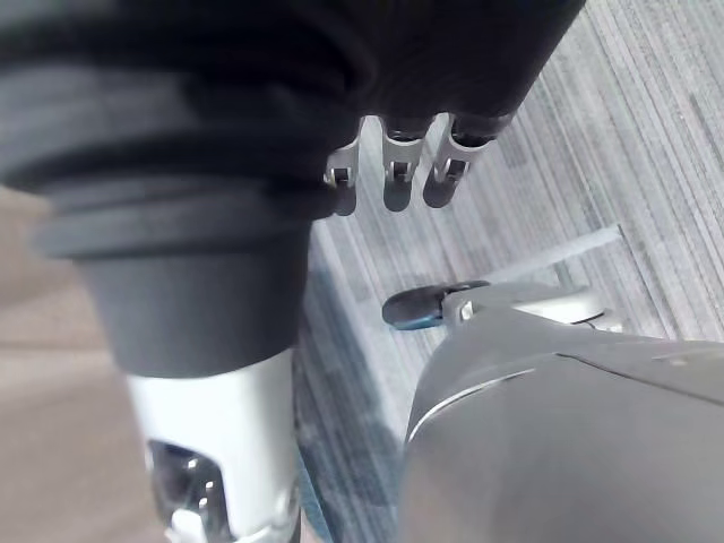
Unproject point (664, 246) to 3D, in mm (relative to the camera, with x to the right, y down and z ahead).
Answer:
(462, -57, 508)

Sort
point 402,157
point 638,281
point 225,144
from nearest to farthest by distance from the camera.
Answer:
point 225,144
point 402,157
point 638,281

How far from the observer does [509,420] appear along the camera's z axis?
108mm

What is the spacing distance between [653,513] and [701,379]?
0.177 ft

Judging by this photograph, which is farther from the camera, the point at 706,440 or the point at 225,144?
the point at 706,440

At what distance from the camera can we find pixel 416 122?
0.114 m

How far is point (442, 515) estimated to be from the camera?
0.095 metres

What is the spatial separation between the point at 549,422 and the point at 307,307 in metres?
0.564

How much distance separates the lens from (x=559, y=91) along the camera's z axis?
53.7 cm

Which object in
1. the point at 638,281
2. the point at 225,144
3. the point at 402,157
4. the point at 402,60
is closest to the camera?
the point at 225,144

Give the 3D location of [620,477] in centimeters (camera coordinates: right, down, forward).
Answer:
(5.7, 4.2, 7.3)

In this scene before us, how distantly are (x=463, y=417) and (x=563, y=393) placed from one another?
36 millimetres

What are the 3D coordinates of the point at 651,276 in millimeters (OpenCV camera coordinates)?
(444, -12, 512)

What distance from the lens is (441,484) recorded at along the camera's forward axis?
104 millimetres

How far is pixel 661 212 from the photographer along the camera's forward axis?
20.00 inches

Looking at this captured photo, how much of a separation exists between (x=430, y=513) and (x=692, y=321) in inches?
24.44

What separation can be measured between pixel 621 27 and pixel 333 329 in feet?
2.169

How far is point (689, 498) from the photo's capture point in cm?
6.6

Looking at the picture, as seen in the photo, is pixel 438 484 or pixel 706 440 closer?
pixel 706 440

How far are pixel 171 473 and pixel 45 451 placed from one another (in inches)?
9.15

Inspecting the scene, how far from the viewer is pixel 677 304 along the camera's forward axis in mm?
505

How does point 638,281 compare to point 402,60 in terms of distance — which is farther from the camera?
point 638,281

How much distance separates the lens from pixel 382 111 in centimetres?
9.2
